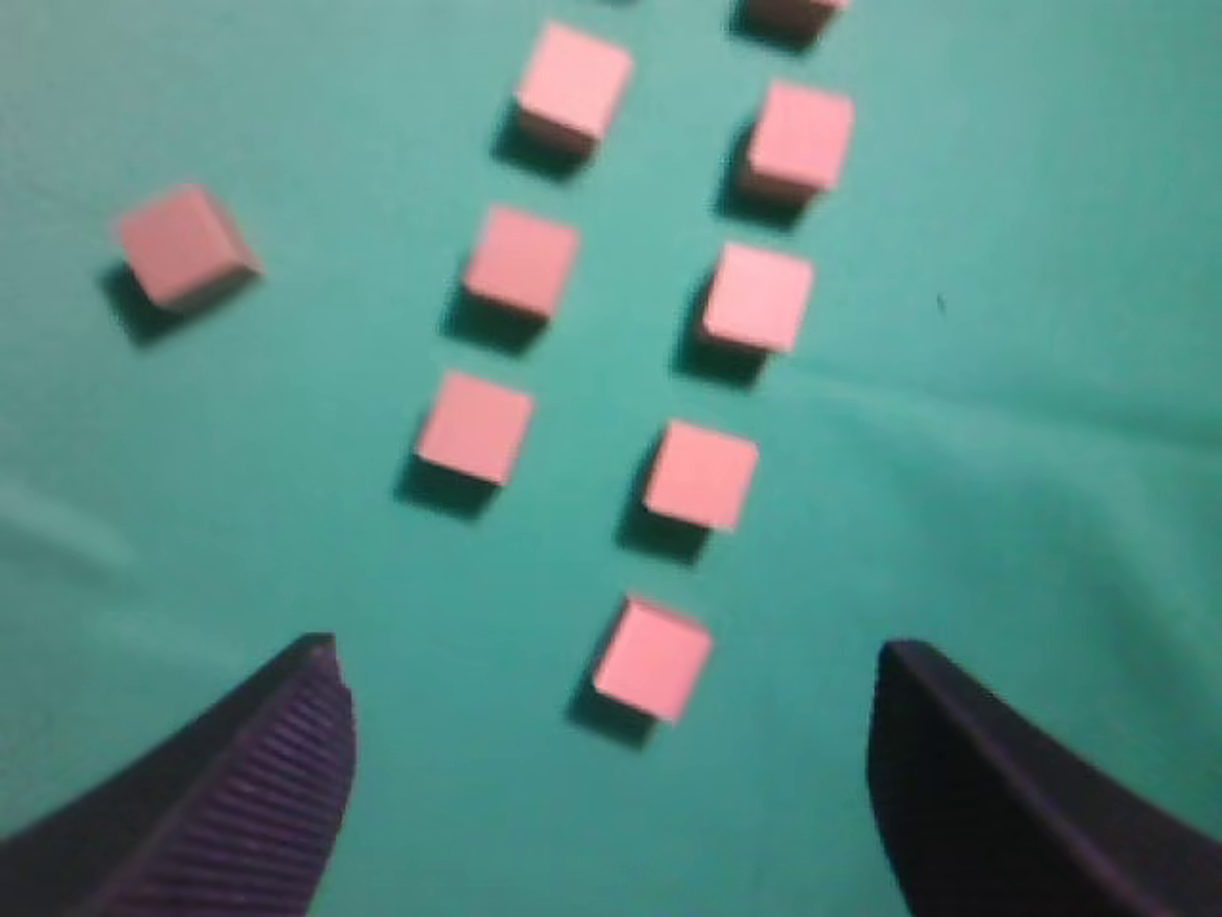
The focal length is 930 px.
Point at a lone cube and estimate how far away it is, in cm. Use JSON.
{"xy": [184, 247], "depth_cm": 30.2}
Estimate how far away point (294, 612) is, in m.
0.327
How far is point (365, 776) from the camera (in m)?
0.327
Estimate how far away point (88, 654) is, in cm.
32.2
